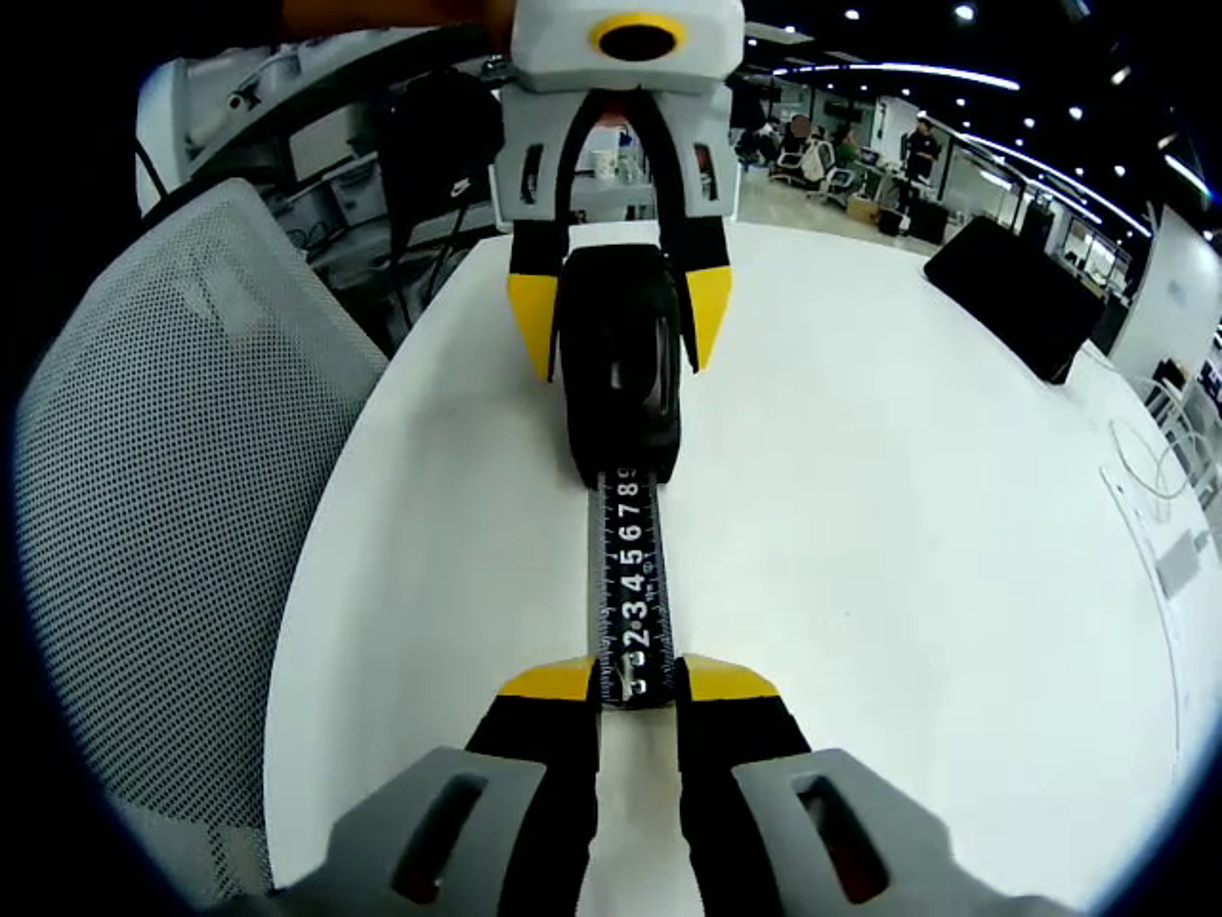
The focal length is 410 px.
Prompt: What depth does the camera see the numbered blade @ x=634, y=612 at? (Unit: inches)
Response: about 5.0 inches

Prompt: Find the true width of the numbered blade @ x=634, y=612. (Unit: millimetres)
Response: about 22 millimetres

